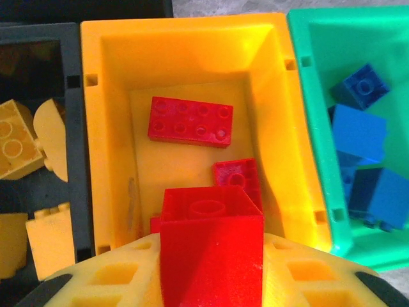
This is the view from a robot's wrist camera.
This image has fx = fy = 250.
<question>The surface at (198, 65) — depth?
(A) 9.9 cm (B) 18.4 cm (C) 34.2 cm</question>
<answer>(B)</answer>
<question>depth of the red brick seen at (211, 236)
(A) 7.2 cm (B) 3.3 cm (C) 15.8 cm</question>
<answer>(A)</answer>
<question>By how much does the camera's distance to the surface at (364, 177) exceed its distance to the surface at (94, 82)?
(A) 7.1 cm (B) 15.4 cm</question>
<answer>(A)</answer>
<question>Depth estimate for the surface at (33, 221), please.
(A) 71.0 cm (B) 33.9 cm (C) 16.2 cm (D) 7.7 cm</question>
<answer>(C)</answer>
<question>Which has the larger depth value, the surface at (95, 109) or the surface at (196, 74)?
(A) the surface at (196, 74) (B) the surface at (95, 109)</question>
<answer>(A)</answer>
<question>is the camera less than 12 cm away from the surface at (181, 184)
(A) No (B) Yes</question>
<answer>(A)</answer>
